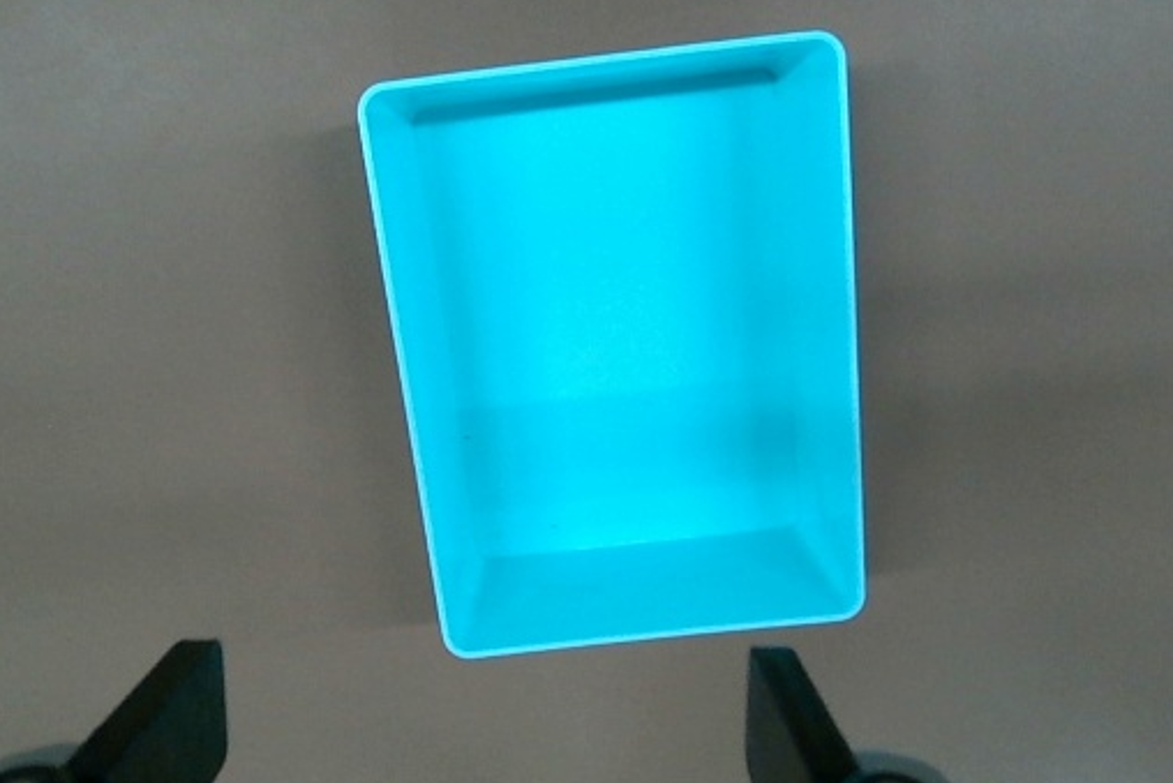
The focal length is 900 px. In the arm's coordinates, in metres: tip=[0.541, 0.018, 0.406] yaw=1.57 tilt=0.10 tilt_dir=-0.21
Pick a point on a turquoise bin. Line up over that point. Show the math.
Turquoise bin: at (617, 250)
Where the gripper would land: (542, 301)
Offset right in the picture: about 0.046 m
Offset up in the picture: about 0.031 m
Picture right, in the arm's axes = (cos(yaw), sin(yaw)) = (cos(1.57), sin(1.57)) = (0.001, 1.000)
Picture up, in the arm's axes = (-sin(yaw), cos(yaw)) = (-1.000, 0.001)
Move = offset right * picture right + offset up * picture up = 0.046 * (0.001, 1.000) + 0.031 * (-1.000, 0.001) = (-0.031, 0.046) m
Goal = tip + move = (0.541, 0.018) + (-0.031, 0.046) = (0.510, 0.064) m
Distance to move = sqrt((-0.031)^2 + 0.046^2) = 0.055 m
Lined up already (within 0.02 m)? 0.055 >= 0.02, so no
